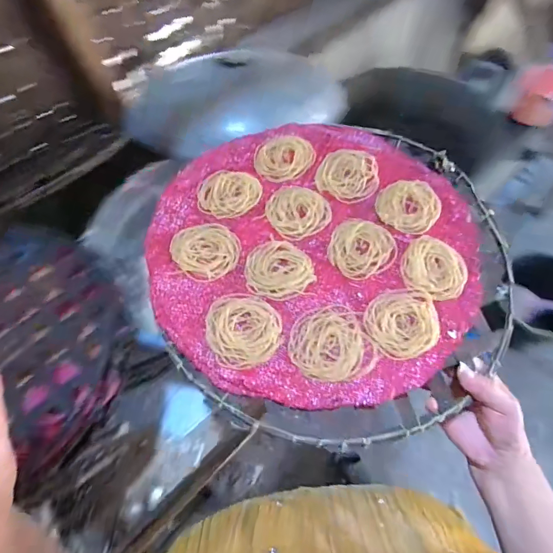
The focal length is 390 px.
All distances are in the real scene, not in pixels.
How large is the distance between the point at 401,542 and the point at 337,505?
0.07 meters

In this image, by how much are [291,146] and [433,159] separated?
0.18m

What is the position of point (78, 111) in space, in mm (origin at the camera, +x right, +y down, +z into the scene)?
(-446, -373, 875)

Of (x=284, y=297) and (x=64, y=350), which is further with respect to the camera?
(x=64, y=350)

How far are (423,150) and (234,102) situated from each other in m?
0.46

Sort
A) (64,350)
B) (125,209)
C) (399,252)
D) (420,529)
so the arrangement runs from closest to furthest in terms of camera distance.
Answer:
(420,529), (399,252), (64,350), (125,209)

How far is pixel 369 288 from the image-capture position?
1.290ft

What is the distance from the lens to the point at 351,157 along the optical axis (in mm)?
476

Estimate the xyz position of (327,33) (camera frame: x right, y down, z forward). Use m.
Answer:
(0.165, -0.789, 1.256)

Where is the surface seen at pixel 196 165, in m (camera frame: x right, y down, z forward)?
(-0.100, -0.139, 0.484)

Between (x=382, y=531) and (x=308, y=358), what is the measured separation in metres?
0.14

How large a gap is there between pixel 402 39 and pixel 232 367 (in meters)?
1.42

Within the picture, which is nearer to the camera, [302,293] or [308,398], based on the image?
[308,398]

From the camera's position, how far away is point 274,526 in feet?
1.03

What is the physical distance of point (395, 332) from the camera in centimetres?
36.7

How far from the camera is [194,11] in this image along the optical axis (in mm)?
949

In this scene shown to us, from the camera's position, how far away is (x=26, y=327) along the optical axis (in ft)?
1.63

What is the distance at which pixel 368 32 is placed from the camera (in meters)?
1.28

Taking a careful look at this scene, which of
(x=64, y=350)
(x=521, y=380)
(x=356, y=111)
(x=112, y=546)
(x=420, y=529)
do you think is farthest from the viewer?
(x=521, y=380)

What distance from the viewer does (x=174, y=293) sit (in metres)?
0.39

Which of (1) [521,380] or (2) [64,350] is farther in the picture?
(1) [521,380]

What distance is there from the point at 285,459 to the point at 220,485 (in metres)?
0.23

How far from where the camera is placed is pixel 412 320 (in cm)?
37.5
